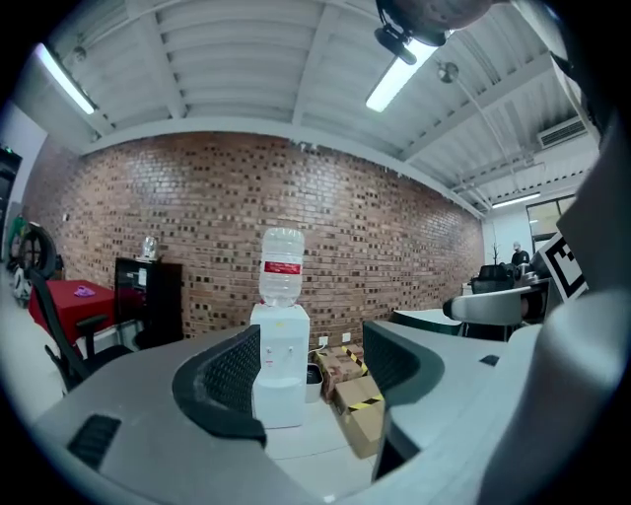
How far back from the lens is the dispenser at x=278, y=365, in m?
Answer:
approx. 0.685 m
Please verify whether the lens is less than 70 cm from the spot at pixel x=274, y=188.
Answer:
no
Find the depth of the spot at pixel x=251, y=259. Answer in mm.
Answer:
approx. 1222 mm
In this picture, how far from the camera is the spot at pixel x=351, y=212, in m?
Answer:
approx. 1.537 m
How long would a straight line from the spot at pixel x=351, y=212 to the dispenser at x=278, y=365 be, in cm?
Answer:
approx. 146.8 cm
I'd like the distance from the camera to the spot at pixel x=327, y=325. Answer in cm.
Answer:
approx. 136.2 cm
